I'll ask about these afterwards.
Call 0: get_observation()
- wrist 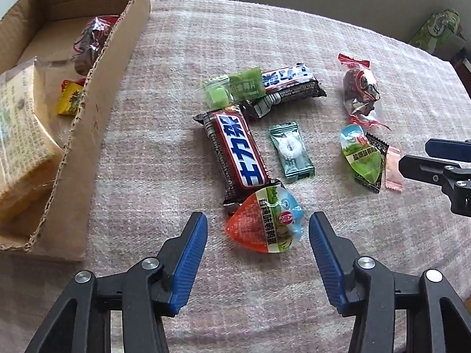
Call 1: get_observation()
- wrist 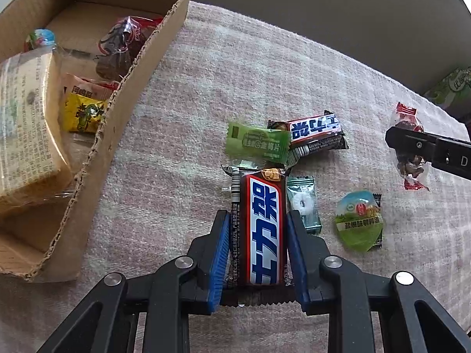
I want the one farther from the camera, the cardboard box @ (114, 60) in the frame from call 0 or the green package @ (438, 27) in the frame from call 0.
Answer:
Between the cardboard box @ (114, 60) in the frame from call 0 and the green package @ (438, 27) in the frame from call 0, the object deeper in the scene is the green package.
